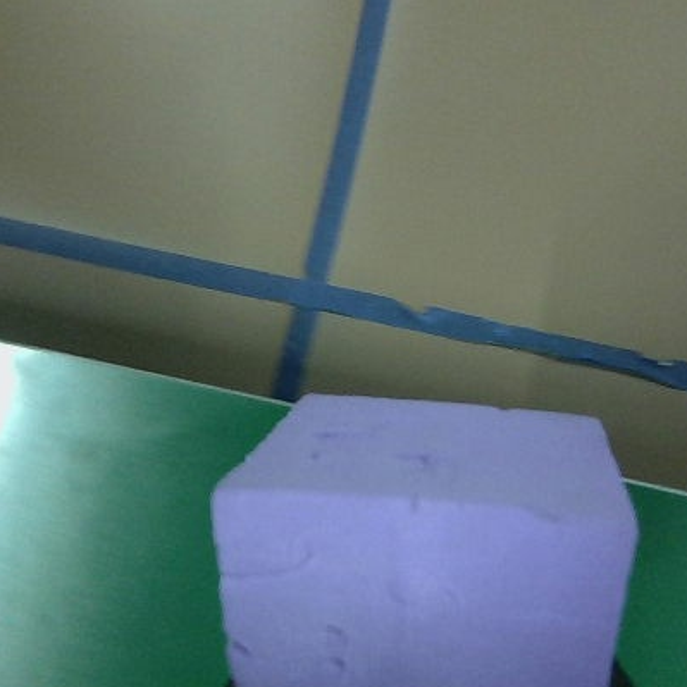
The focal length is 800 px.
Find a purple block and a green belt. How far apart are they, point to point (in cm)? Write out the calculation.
Purple block: at (426, 608), depth ~ 11.3 cm
Green belt: at (12, 555), depth ~ 21.9 cm
Difference across the image ~ 10.6 cm
Depth difference = 21.9 - 11.3 = 10.6 cm
Total distance = sqrt(difference across the image**2 + depth difference**2) = sqrt(10.6**2 + 10.6**2) = 15.0 cm
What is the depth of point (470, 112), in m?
0.29
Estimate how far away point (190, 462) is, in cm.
22.2
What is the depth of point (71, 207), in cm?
29.1
